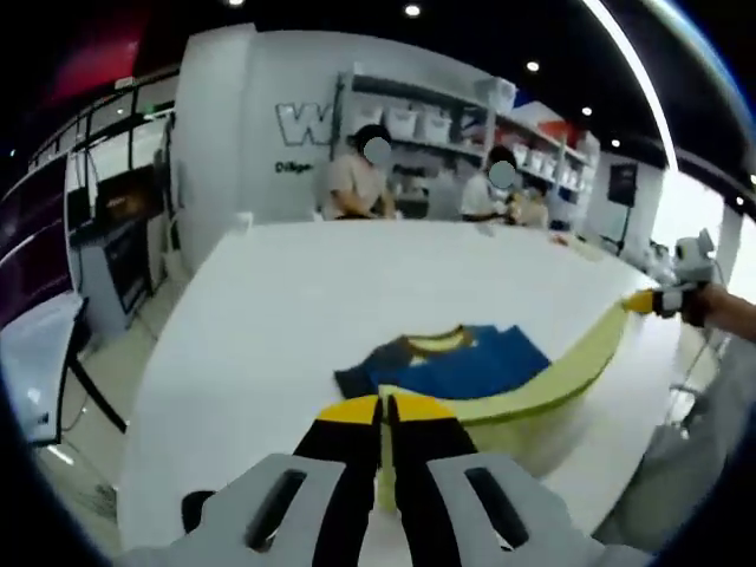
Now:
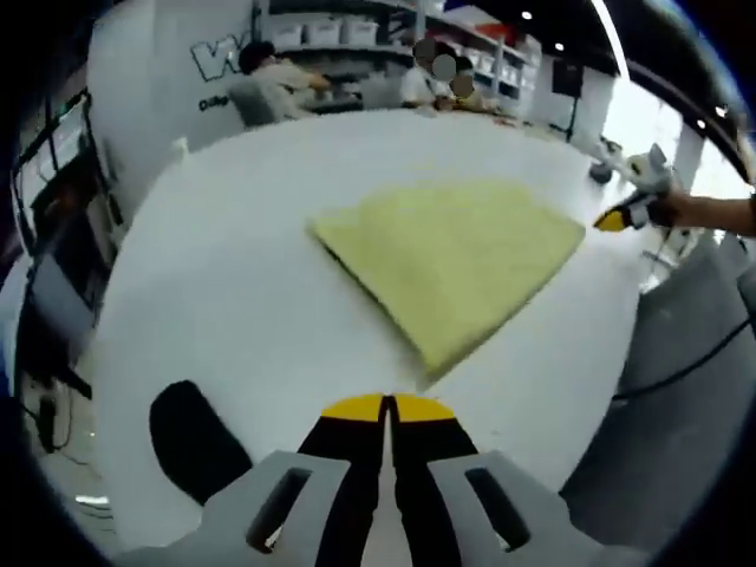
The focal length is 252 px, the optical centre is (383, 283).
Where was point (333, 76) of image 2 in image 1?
[406, 167]
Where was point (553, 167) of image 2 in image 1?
[597, 305]
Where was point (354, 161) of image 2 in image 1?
[402, 302]
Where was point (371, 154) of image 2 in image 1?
[420, 294]
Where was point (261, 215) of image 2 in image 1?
[303, 352]
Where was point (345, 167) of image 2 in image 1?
[391, 309]
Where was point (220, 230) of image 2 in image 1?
[263, 354]
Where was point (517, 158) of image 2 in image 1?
[563, 300]
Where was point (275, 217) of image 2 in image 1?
[315, 361]
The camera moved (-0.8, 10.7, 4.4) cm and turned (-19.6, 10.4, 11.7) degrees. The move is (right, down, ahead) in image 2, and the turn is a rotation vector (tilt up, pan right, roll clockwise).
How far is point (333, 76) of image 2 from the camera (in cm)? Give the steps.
Same point in image 1: (406, 167)
Lens distortion: too large to triangulate
Depth by eye ≈ 201.0 cm
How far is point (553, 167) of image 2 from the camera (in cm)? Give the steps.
Same point in image 1: (597, 305)
Lens distortion: too large to triangulate
Depth by eye ≈ 62.8 cm
